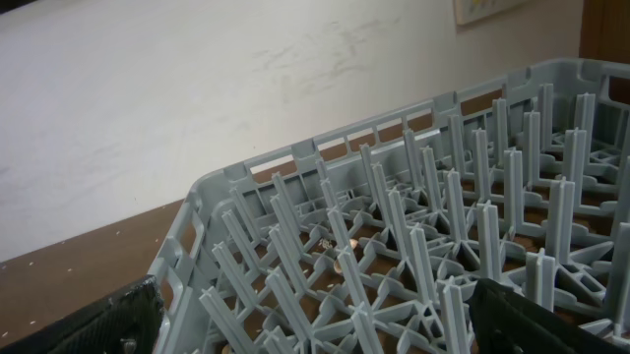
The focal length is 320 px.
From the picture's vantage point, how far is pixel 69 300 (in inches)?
18.10

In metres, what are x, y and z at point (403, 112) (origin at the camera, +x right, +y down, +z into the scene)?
(0.118, -0.082, 0.413)

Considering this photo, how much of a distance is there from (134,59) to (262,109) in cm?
22.7

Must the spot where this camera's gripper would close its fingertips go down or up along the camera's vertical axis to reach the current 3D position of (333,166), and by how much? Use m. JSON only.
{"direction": "up", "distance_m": 0.047}

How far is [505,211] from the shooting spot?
30.3cm

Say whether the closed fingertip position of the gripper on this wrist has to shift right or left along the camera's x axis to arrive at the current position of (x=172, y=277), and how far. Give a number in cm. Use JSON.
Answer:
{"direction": "left", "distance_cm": 12.6}

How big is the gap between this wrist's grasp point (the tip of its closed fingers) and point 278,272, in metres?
0.14

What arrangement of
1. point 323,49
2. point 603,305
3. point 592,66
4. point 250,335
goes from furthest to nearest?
point 323,49, point 592,66, point 250,335, point 603,305

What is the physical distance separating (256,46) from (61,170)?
0.44m

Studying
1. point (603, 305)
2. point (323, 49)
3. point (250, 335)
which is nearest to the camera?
point (603, 305)

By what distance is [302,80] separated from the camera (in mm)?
575

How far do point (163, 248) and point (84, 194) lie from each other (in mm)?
449

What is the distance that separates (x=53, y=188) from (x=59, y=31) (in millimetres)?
291

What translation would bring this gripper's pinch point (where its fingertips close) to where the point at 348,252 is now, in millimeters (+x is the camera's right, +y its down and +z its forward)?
(27, 20, 135)

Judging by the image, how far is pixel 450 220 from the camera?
11.81 inches

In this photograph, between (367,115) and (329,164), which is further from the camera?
(367,115)

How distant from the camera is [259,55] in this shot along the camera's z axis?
55.0 cm

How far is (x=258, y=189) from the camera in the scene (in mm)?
440

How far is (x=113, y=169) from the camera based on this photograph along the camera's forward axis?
608 mm

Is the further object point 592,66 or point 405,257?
point 592,66

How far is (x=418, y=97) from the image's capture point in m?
0.61

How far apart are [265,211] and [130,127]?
1.068 feet

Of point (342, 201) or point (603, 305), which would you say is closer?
point (603, 305)

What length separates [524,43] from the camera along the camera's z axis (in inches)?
23.32

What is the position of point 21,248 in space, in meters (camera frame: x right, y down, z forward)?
(-0.604, 0.150, 0.657)

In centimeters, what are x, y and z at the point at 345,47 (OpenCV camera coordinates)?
(5.8, -22.5, 55.9)

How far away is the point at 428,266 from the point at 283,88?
1.410 ft
